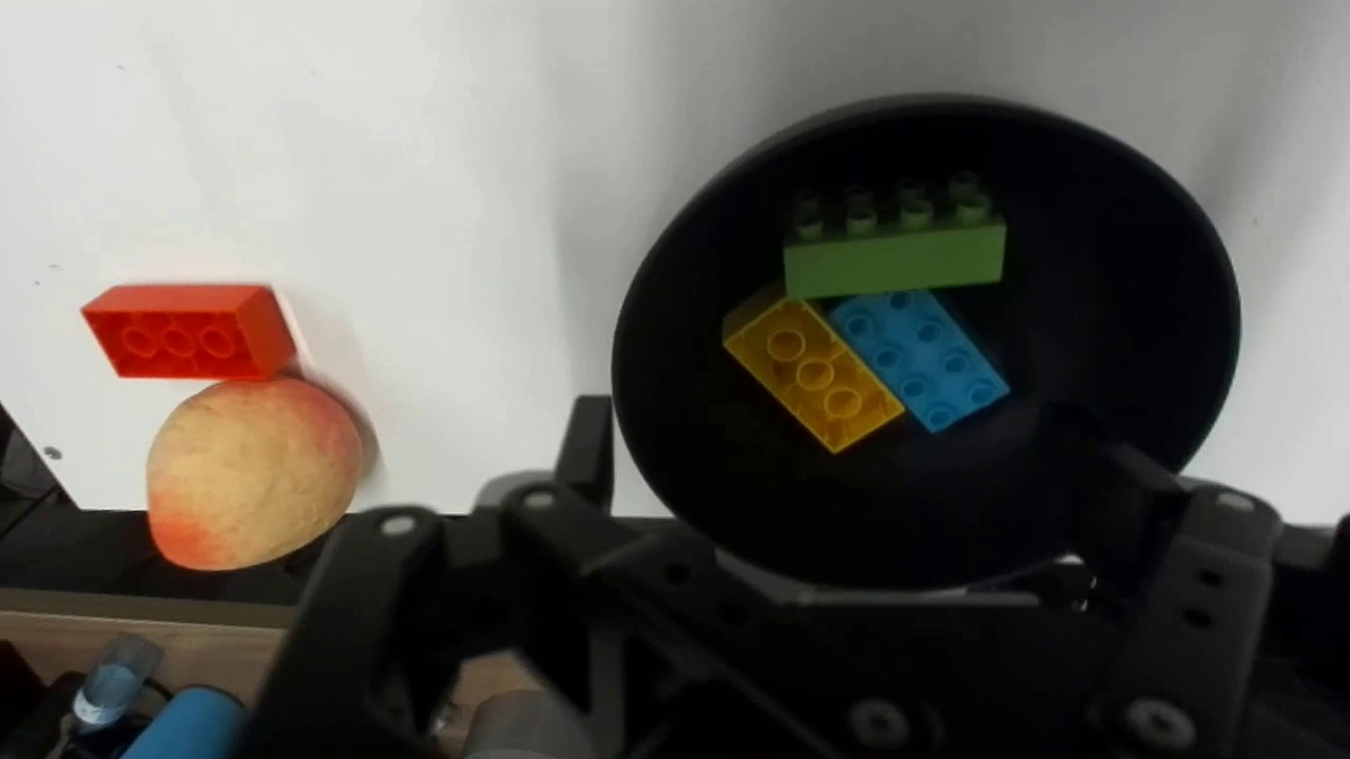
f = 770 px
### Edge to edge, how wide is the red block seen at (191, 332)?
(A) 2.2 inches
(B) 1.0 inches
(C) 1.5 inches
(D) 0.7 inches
C

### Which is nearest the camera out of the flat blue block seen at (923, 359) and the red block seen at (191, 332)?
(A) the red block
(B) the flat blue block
B

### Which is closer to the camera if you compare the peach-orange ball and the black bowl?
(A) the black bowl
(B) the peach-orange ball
A

